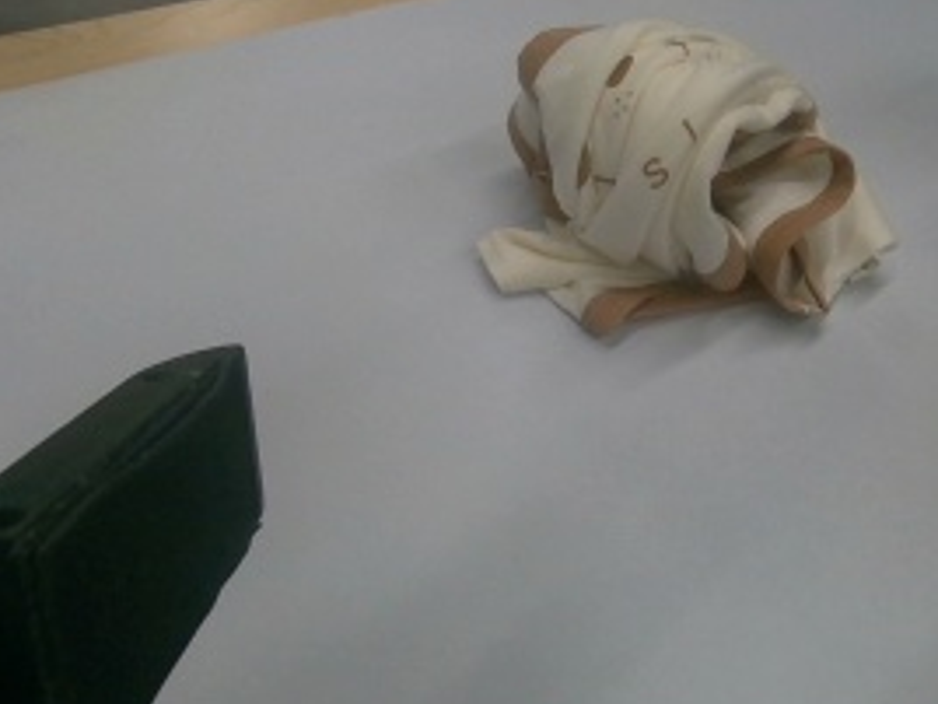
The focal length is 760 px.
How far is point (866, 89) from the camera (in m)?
0.399
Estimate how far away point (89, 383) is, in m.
0.207
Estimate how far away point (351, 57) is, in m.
0.361
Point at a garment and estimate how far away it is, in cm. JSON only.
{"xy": [684, 169], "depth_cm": 21.4}
